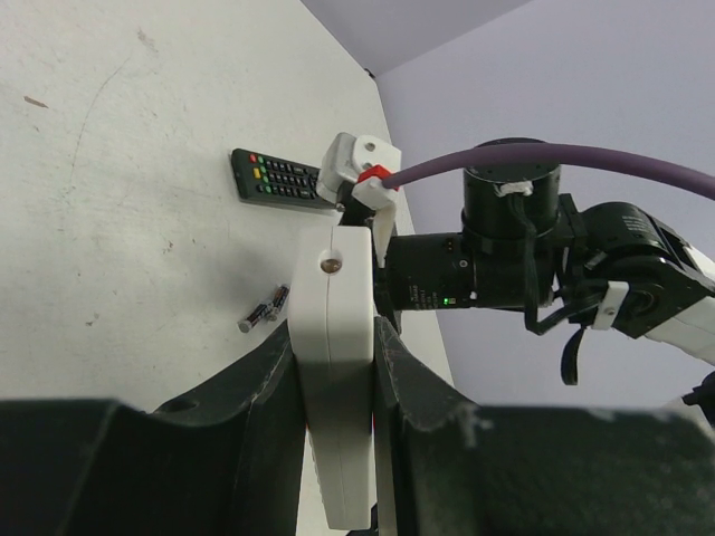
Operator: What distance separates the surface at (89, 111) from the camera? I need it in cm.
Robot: 28.1cm
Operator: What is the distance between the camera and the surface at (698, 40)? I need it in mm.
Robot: 721mm
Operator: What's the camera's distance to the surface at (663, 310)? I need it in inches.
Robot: 10.6in
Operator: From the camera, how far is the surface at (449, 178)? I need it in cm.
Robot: 89.7cm
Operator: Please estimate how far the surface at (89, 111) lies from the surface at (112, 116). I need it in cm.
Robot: 1.6cm
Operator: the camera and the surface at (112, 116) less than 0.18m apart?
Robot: no
